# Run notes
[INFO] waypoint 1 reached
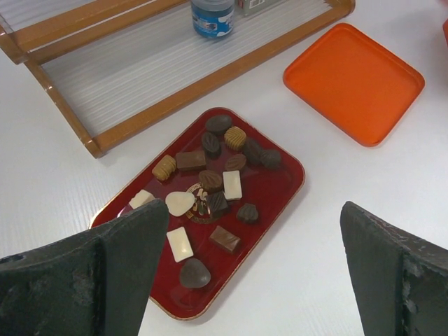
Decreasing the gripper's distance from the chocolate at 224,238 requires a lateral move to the left.
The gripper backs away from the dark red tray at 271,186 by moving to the left.
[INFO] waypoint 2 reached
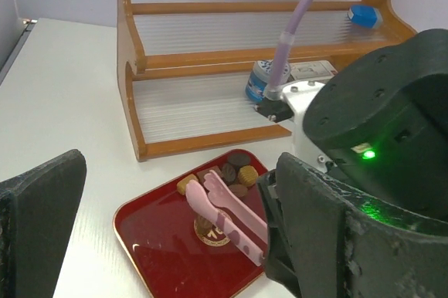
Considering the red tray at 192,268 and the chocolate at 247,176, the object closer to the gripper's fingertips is the red tray.
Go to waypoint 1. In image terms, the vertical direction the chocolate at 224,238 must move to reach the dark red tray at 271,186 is up.
